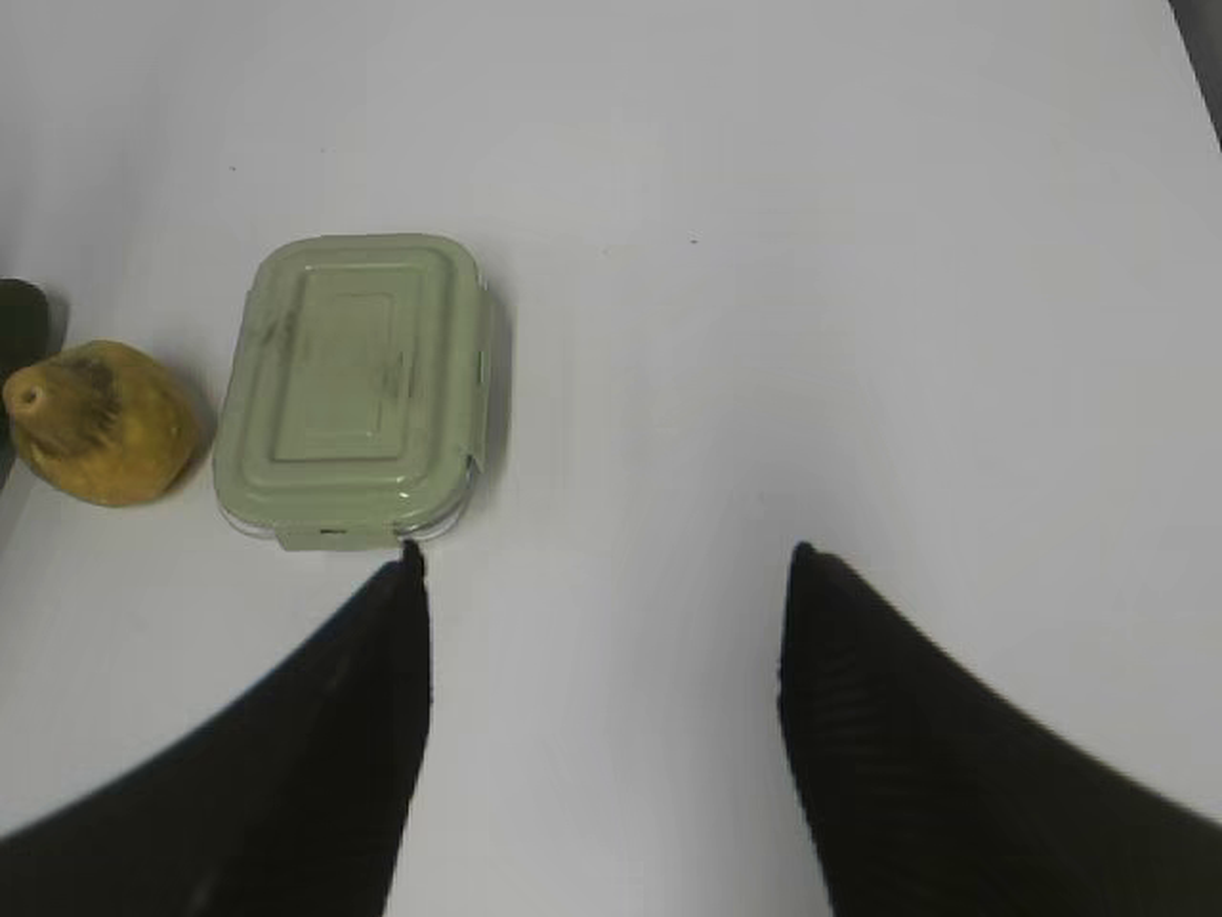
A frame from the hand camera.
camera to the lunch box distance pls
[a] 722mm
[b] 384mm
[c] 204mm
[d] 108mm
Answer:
b
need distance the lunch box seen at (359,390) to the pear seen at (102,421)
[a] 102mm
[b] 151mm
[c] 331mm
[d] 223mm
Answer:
a
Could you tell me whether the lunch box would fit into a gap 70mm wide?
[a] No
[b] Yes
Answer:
a
